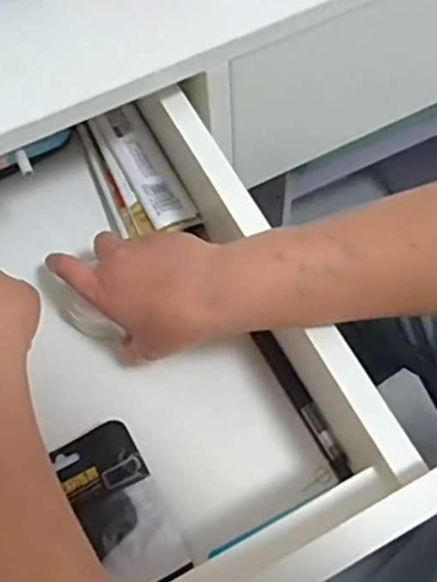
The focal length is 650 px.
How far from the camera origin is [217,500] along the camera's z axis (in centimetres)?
42.9

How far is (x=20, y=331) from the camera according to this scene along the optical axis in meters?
0.347

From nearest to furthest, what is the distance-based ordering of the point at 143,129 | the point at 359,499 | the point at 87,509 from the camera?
the point at 359,499
the point at 87,509
the point at 143,129

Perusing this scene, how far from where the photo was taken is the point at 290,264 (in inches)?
13.92

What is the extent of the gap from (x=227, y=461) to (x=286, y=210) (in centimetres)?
55.7

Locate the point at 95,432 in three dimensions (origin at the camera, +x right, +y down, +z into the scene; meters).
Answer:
(-0.083, 0.096, 0.440)

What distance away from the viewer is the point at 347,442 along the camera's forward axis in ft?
1.400

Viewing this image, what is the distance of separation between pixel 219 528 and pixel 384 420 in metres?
0.135

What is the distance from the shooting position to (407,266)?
33.5 cm

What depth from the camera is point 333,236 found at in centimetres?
35.0

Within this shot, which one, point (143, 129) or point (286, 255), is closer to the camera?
point (286, 255)

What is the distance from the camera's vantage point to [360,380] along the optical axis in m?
0.371

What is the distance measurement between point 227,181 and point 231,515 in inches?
8.67

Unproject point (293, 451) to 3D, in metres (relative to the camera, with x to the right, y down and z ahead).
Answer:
(0.052, 0.110, 0.445)

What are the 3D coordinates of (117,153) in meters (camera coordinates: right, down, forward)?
(-0.082, -0.111, 0.529)

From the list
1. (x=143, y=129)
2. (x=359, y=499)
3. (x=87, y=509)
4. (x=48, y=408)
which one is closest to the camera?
(x=359, y=499)

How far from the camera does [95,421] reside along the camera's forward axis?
45.5 centimetres

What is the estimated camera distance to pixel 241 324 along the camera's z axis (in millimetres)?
368

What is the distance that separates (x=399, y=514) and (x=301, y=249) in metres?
0.145

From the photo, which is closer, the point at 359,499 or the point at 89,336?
the point at 359,499

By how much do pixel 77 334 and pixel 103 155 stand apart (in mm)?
153

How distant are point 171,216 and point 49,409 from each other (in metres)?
0.170

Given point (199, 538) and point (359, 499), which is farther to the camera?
point (199, 538)
